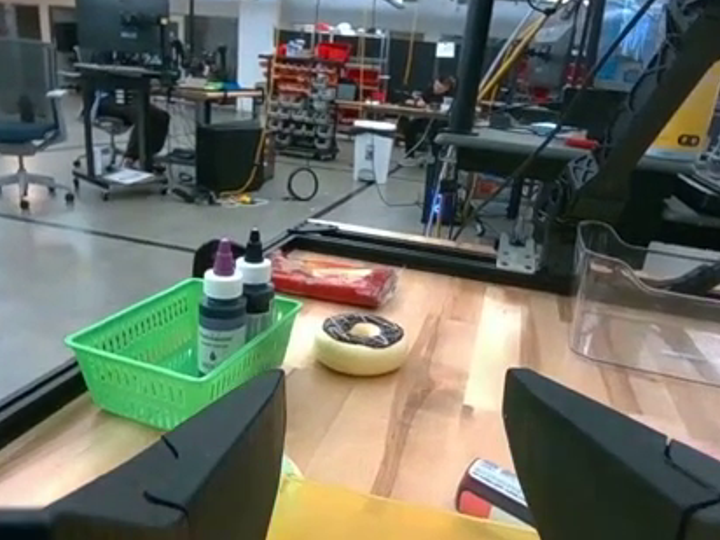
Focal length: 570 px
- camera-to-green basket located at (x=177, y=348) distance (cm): 48.3
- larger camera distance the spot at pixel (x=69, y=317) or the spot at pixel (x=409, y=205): spot at pixel (x=409, y=205)
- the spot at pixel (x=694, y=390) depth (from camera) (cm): 51.3
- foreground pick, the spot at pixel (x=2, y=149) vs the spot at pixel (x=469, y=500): spot at pixel (x=469, y=500)
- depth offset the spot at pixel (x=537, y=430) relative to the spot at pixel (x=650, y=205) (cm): -92.1
